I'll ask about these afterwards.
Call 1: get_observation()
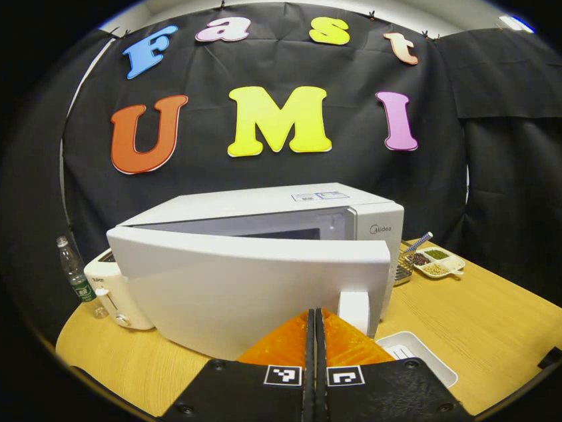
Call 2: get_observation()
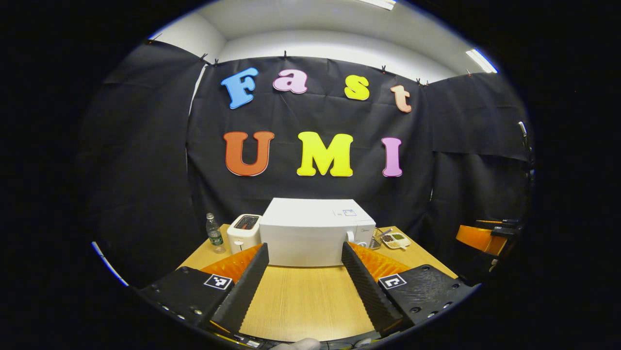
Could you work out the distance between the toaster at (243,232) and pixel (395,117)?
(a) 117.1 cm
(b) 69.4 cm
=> a
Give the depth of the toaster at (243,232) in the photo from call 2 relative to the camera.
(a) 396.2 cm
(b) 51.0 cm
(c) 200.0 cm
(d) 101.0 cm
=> b
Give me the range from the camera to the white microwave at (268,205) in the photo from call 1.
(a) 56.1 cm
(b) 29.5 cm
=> b
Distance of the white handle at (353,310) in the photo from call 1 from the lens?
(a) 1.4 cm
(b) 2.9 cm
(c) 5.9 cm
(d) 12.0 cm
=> d
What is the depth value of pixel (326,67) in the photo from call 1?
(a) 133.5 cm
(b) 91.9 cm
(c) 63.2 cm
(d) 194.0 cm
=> c
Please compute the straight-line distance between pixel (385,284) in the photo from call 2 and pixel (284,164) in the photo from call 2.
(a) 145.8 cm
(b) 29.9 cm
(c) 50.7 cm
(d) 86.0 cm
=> d
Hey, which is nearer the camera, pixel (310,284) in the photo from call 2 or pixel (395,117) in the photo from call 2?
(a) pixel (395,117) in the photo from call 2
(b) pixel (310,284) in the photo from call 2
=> b
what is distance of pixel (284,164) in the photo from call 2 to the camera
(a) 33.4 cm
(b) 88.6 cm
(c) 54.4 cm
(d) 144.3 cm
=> b
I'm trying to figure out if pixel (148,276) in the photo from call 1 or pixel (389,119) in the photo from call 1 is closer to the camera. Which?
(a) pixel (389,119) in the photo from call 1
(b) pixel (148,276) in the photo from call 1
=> b
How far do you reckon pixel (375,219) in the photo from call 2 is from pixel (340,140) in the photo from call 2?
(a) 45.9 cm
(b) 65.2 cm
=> b
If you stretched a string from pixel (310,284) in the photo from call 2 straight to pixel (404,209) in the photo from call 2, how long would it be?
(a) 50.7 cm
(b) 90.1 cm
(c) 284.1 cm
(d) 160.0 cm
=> b
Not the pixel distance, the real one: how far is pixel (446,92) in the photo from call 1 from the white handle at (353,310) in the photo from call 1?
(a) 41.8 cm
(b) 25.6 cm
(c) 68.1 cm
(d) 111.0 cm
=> d
